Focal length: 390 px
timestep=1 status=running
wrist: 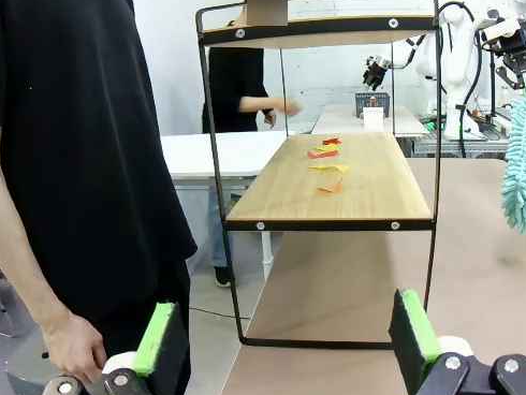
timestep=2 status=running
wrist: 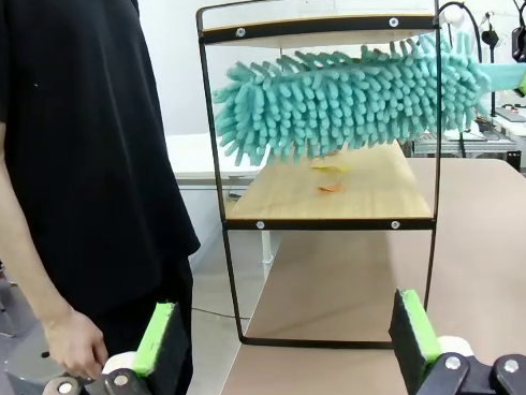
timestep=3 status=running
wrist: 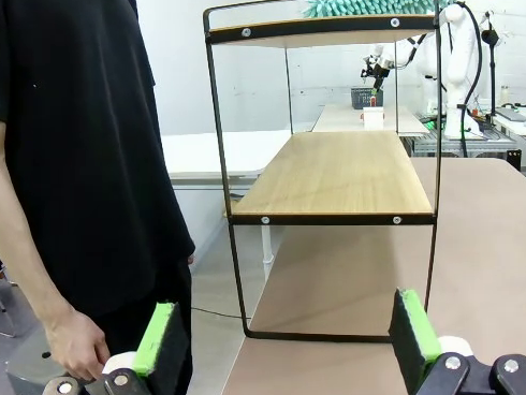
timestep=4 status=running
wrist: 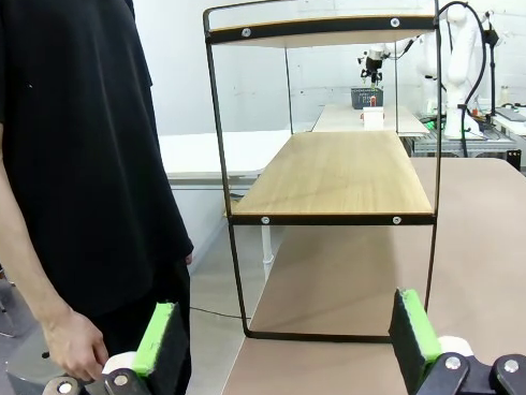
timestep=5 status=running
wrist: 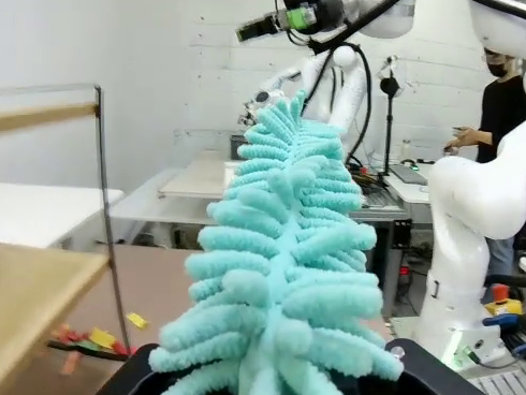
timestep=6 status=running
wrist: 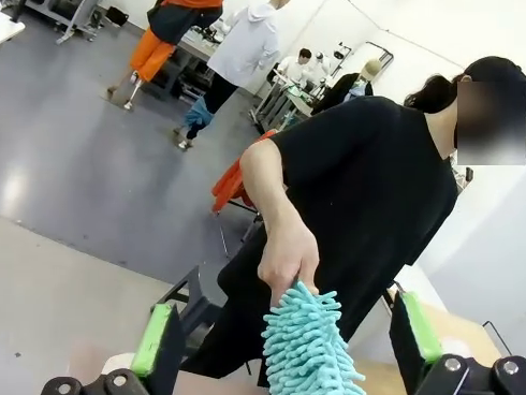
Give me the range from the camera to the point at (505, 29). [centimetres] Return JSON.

{"result_cm": 379.8}

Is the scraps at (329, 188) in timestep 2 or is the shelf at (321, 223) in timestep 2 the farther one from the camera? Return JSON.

{"result": "scraps"}

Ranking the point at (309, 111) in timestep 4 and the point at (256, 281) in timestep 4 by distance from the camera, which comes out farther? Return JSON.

{"result": "point at (309, 111) in timestep 4"}

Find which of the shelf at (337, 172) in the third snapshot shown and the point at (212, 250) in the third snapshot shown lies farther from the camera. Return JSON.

{"result": "point at (212, 250) in the third snapshot shown"}

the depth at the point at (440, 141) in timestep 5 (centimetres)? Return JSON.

{"result_cm": 316.5}

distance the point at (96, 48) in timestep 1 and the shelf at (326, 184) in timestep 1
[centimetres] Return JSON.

{"result_cm": 36.3}

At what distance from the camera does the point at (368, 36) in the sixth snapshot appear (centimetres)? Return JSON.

{"result_cm": 626.5}

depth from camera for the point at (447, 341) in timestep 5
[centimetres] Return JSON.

{"result_cm": 65.0}

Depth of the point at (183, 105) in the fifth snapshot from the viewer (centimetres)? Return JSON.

{"result_cm": 315.1}

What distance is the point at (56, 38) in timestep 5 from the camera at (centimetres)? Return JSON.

{"result_cm": 199.5}

